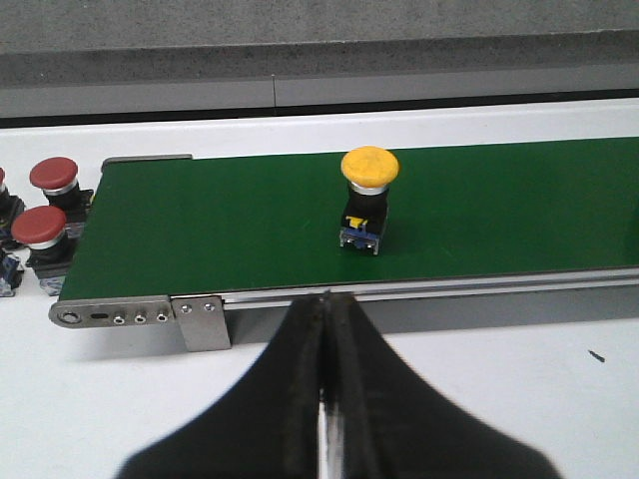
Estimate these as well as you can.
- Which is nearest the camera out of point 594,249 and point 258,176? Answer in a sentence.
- Point 594,249 is nearer.
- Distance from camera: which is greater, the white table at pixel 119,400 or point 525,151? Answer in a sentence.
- My answer is point 525,151.
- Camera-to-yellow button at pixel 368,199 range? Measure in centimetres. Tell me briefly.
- About 33 cm.
